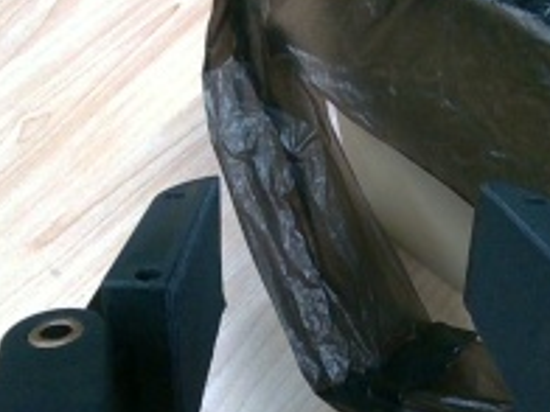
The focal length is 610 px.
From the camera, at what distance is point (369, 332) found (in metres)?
0.175

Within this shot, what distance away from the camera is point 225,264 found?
0.256 meters

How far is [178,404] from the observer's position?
79 millimetres

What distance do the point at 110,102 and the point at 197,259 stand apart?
23.9 centimetres

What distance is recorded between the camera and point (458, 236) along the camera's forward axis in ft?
0.682

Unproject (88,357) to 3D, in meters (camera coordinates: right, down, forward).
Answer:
(-0.020, 0.017, 0.067)

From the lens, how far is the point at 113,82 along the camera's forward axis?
31.6cm

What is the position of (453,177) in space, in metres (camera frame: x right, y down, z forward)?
(0.039, -0.006, 0.133)

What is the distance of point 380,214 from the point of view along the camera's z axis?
0.236m

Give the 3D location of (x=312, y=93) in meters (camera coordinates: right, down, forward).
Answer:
(0.011, -0.032, 0.174)

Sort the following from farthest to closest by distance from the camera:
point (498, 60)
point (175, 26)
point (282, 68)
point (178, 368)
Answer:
point (175, 26) > point (282, 68) > point (498, 60) > point (178, 368)

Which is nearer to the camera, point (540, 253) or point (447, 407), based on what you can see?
point (540, 253)

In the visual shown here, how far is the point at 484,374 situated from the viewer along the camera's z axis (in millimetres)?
161

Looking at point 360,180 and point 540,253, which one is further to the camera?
point 360,180

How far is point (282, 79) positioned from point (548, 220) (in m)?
0.104

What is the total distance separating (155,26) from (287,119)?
18.0cm

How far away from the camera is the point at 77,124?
305 millimetres

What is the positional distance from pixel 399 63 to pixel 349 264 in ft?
0.214

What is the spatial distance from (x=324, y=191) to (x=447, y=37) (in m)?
0.065

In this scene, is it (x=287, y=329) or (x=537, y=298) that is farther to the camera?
(x=287, y=329)

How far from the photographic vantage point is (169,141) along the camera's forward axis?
0.292 metres

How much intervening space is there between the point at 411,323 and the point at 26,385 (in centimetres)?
13.8

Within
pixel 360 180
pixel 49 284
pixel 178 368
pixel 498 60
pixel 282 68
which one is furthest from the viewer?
pixel 49 284
